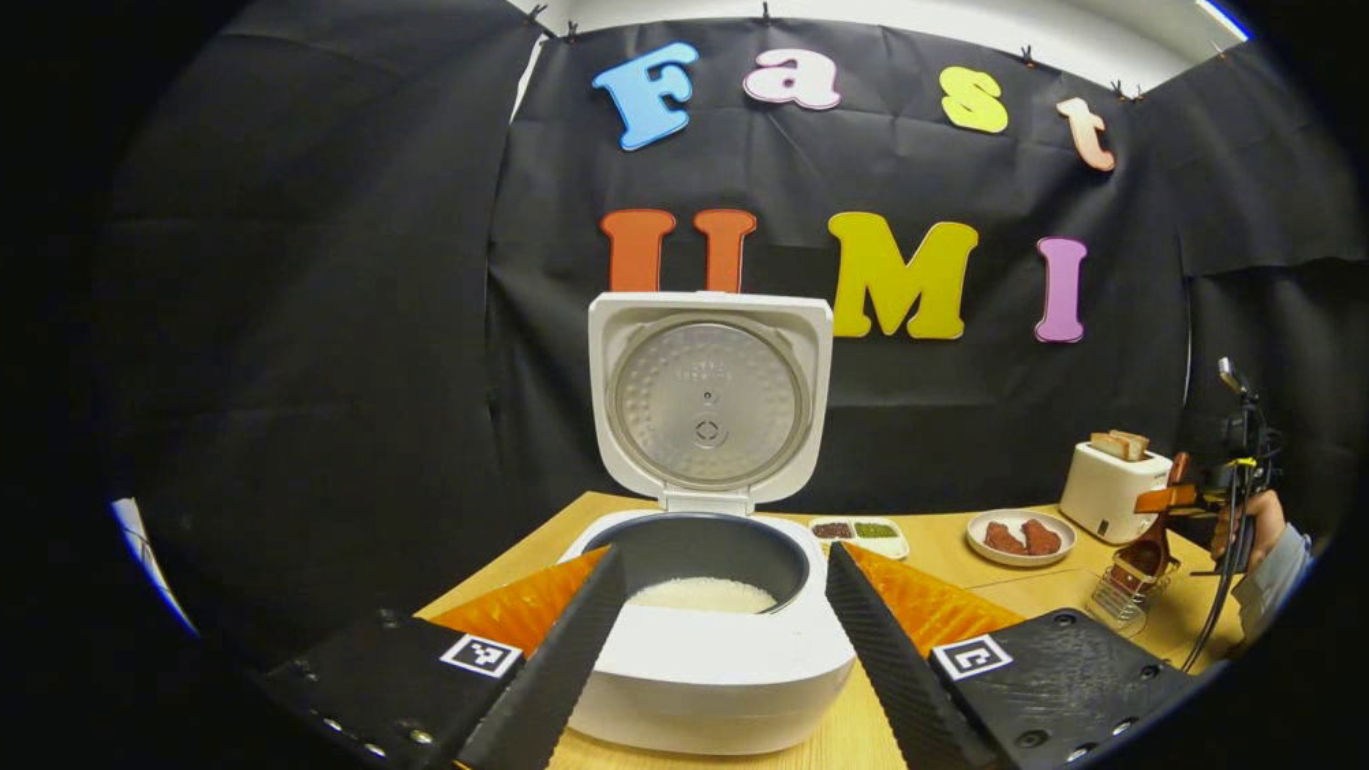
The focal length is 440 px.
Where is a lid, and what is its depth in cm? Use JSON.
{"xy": [707, 359], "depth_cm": 38.1}
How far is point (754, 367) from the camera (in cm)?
38.1
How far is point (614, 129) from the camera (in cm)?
78.5
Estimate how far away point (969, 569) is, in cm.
47.7
